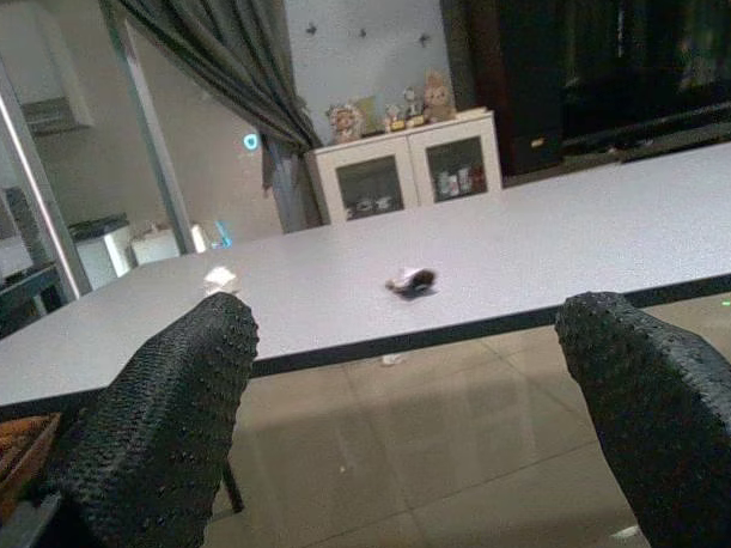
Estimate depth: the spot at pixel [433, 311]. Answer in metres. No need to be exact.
It's roughly 0.46 metres from the lens.
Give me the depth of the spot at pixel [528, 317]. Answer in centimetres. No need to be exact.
Close to 42 centimetres.
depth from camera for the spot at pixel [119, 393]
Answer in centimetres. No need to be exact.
It's about 7 centimetres away.
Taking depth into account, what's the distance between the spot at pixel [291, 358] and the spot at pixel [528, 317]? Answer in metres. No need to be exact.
Just about 0.21 metres.
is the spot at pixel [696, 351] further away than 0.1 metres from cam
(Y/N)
N
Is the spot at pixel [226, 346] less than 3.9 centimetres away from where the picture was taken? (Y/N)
N
